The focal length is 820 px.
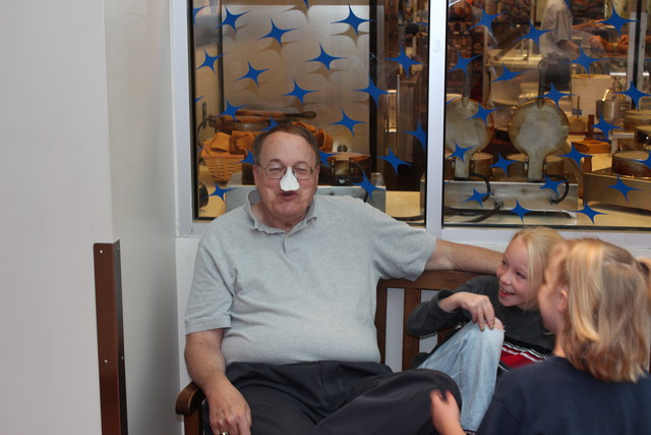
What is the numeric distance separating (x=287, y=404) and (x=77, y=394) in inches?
22.8

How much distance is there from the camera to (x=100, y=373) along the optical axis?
221cm

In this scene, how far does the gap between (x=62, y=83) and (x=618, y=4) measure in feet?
5.38

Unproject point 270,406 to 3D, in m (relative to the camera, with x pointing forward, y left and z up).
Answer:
(2.16, 0.15, -0.50)

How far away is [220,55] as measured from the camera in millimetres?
2648

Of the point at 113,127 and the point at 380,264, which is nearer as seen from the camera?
the point at 113,127

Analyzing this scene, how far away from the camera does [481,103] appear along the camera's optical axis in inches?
102

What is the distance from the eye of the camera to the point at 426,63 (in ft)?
8.45

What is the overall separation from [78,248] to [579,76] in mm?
1580

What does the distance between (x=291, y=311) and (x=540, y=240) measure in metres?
0.72

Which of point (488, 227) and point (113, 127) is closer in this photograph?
point (113, 127)

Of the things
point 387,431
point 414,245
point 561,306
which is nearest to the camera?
point 561,306

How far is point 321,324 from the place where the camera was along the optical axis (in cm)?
233

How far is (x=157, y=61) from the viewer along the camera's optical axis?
249 centimetres

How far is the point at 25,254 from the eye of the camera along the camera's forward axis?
2.20 metres

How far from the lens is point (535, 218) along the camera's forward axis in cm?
269

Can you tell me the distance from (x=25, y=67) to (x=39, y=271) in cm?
54

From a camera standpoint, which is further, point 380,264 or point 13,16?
point 380,264

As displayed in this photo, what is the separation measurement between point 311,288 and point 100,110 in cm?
78

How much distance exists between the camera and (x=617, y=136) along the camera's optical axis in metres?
2.58

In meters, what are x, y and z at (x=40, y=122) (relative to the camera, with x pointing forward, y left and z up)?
(2.12, 0.73, 0.24)

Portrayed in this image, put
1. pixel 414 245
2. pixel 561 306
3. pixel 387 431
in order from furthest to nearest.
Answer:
pixel 414 245
pixel 387 431
pixel 561 306

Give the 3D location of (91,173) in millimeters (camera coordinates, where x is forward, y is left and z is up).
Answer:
(2121, 605, 113)
